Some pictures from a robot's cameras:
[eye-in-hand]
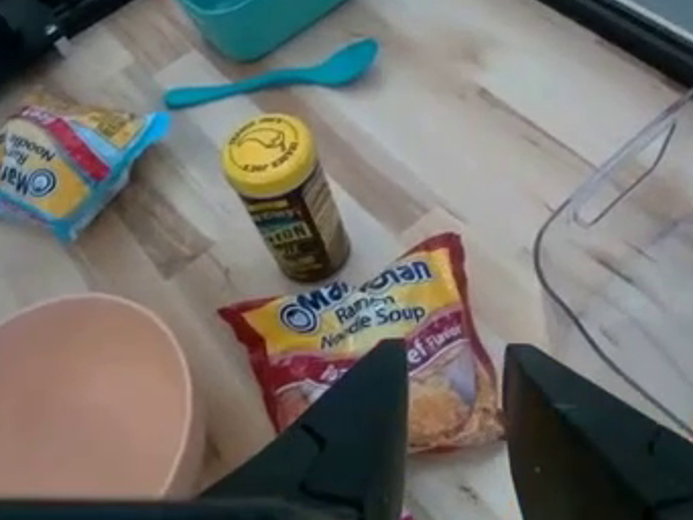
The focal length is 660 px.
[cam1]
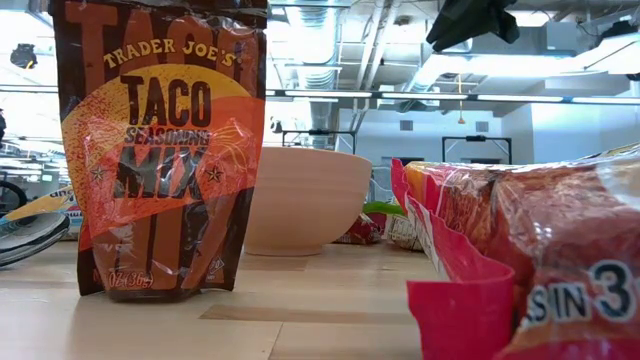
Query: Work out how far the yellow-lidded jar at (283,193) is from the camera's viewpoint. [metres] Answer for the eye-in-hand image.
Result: 0.348 m.
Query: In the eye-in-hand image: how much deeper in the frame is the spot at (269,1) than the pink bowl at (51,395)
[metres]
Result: 0.117 m.
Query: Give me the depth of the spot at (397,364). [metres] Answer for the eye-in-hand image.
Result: 0.092 m.
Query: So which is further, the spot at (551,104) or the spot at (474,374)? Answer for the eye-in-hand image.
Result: The spot at (551,104).
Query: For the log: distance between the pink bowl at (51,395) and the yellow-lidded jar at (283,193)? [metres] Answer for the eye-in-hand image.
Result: 0.180 m.
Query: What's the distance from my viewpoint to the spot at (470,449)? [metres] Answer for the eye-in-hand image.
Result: 0.353 m.
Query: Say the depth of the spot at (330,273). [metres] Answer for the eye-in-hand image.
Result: 0.422 m.
